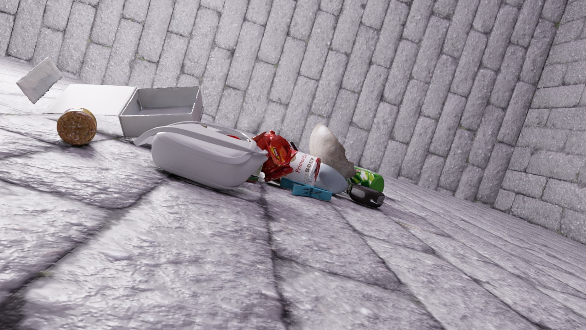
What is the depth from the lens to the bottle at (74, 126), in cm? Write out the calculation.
Edges: (56, 126), (97, 126)
Actual span parallel to the image plane ≈ 7.3 cm
Span in pixels = 97 - 56 = 41 px
Focal length ≈ 420 px
Distance = focal length × actual span / span in pixels = 420 × 7.3 / 41 = 74.8 cm
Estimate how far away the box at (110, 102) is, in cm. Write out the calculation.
Edges: (16, 84), (201, 117)
Actual span parallel to the image plane ≈ 43.5 cm
Span in pixels = √((201 - 16)² + (117 - 84)²) = 188 px
Distance = focal length × actual span / span in pixels = 420 × 43.5 / 188 = 97.2 cm
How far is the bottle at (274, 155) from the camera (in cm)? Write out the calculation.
Edges: (270, 130), (283, 176)
Actual span parallel to the image plane ≈ 10.7 cm
Span in pixels = √((283 - 270)² + (176 - 130)²) = 48 px
Distance = focal length × actual span / span in pixels = 420 × 10.7 / 48 = 93.6 cm
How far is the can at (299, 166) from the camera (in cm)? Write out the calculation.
Edges: (279, 177), (319, 159)
Actual span parallel to the image plane ≈ 10.8 cm
Span in pixels = √((319 - 279)² + (177 - 159)²) = 44 px
Distance = focal length × actual span / span in pixels = 420 × 10.8 / 44 = 103.1 cm
